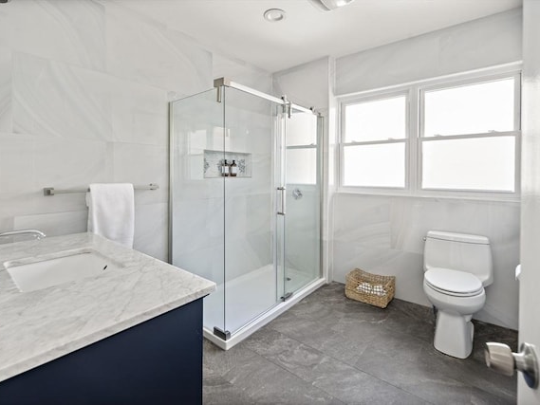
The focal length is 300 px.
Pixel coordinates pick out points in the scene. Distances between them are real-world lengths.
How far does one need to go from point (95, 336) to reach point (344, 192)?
2.65 m

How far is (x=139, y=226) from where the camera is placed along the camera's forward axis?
226cm

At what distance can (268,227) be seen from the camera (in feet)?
9.59

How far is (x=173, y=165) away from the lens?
7.92 ft

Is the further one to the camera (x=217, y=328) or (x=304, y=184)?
(x=304, y=184)

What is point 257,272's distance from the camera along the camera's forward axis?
9.70ft

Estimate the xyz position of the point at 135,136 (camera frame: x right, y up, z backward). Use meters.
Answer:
(-1.00, 0.49, -2.19)

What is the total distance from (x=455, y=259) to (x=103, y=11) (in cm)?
308

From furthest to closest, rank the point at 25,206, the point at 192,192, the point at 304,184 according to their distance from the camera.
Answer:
the point at 304,184 → the point at 192,192 → the point at 25,206

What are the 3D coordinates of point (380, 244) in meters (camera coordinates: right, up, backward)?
(1.04, -0.39, -2.82)

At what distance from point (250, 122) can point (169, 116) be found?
2.23 ft

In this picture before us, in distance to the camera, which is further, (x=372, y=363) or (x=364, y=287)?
(x=364, y=287)

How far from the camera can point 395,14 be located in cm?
225

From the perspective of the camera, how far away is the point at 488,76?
233cm

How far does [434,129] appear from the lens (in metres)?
2.58

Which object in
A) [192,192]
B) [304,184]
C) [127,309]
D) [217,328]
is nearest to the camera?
[127,309]

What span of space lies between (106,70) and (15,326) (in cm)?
181

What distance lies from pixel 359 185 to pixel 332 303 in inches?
46.8

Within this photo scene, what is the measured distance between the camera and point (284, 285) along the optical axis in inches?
106

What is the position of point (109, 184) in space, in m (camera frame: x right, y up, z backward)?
(-1.07, 0.12, -1.97)

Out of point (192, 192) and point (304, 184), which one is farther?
point (304, 184)

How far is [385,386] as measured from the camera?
1.64 meters

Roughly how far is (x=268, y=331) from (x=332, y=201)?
149 cm
